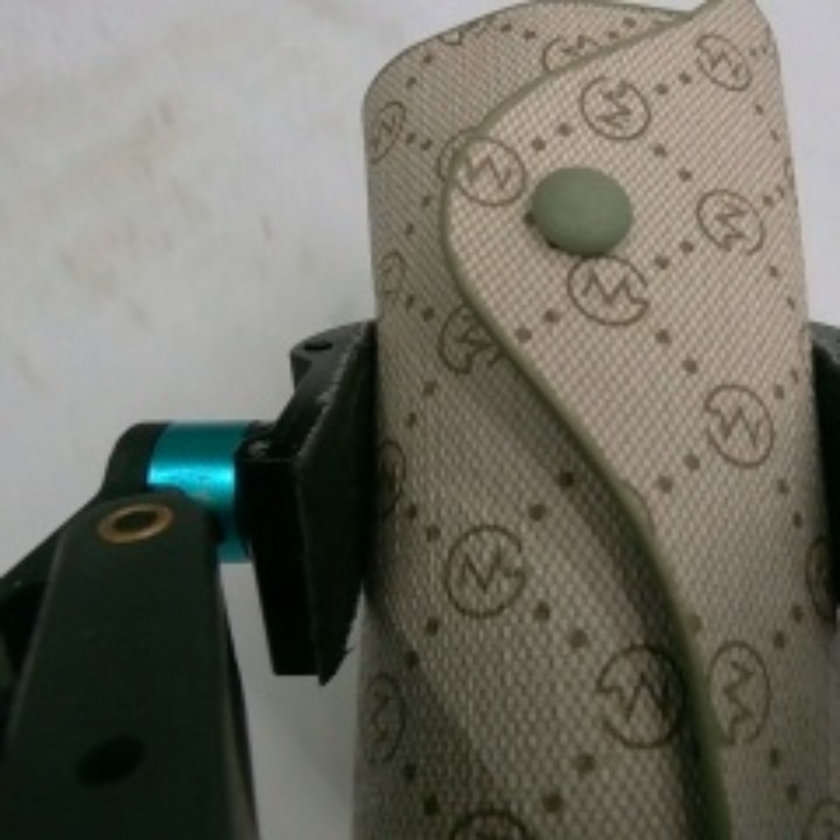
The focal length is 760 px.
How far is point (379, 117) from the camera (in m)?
0.101
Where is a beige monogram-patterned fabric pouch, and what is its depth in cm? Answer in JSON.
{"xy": [603, 698], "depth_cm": 7.4}
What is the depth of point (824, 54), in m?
0.200
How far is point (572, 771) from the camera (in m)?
0.073
